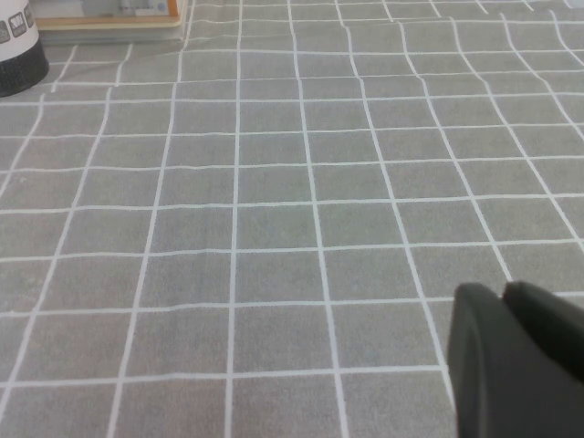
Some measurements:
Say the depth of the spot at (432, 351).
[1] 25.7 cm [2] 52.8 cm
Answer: 1
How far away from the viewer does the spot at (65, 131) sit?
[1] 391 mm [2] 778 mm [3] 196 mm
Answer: 1
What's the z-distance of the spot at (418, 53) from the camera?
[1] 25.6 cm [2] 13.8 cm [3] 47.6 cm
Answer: 3
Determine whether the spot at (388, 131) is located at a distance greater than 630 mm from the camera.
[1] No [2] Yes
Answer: 1
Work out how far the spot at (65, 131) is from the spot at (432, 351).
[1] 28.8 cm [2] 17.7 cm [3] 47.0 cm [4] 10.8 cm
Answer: 1
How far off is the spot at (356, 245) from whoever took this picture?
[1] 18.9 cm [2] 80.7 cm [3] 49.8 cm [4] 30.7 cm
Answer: 4
